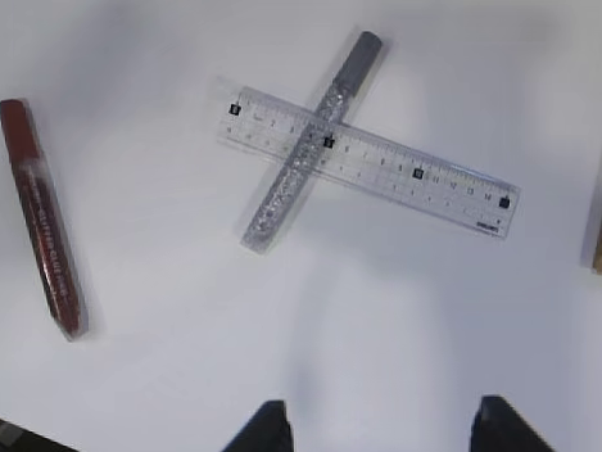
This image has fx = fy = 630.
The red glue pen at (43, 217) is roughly 18mm across.
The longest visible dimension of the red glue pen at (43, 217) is 131mm.
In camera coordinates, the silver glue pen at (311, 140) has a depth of 339mm.
